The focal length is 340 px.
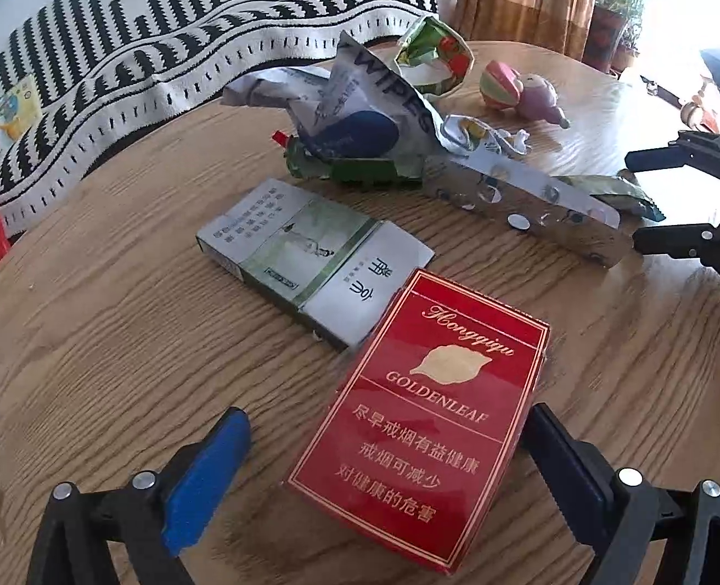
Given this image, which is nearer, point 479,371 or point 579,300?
point 479,371

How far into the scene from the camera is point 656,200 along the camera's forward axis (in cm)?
17.9

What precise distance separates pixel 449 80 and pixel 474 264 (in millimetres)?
184

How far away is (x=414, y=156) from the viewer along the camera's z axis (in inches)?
6.01

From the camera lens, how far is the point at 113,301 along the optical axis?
0.155 m

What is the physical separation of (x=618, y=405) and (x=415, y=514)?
0.099 m

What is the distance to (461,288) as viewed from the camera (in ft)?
0.372

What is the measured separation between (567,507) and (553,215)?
0.411ft

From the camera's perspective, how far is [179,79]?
1.894ft

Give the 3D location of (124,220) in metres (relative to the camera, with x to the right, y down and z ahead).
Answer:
(-0.169, -0.054, 0.196)

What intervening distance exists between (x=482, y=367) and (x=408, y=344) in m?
0.024

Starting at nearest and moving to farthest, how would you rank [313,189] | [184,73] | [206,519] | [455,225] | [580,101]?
[206,519]
[455,225]
[313,189]
[580,101]
[184,73]

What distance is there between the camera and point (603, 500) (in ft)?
0.172

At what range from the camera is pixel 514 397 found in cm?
8.9

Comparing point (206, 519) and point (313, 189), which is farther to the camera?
point (313, 189)

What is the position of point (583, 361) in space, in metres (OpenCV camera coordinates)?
(0.093, 0.028, 0.117)

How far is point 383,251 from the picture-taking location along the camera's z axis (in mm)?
138

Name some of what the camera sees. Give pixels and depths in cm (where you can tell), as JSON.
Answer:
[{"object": "red cigarette pack", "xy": [422, 425], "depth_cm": 8.7}, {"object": "table", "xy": [82, 370]}, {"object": "silver blister sheet", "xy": [532, 211], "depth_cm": 14.4}, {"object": "grey-green cigarette pack", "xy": [307, 260], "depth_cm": 14.0}, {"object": "crumpled wipes packet", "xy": [367, 106], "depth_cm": 12.6}]
